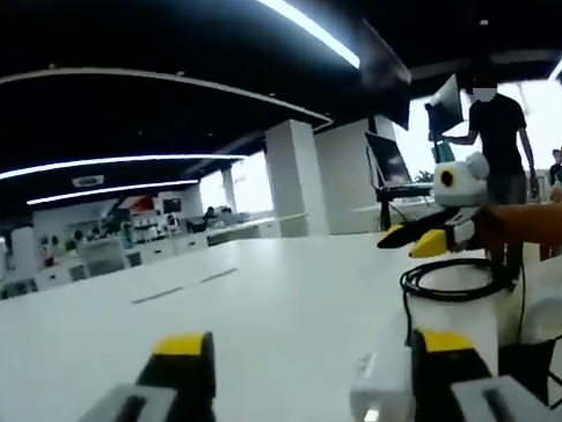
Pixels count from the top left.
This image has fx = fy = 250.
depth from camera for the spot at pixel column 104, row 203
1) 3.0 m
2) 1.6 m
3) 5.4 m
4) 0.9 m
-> 3)
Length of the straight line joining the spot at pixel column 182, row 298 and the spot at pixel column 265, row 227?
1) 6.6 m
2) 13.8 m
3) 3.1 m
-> 3)
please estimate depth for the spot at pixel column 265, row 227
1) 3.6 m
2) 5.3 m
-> 1)
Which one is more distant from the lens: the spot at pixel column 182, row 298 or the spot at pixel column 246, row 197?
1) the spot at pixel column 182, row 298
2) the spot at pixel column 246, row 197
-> 2)
